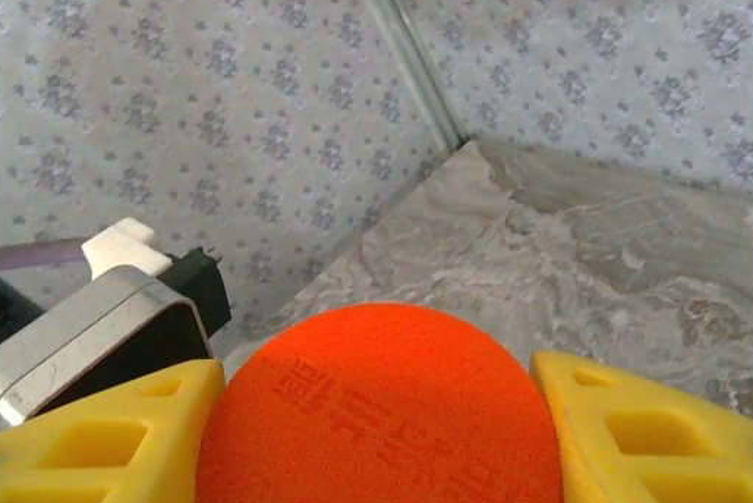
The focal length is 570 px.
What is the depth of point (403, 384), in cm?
7.9
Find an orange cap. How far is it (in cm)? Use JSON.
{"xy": [380, 411], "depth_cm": 7.7}
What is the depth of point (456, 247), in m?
0.679
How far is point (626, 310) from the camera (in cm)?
50.3
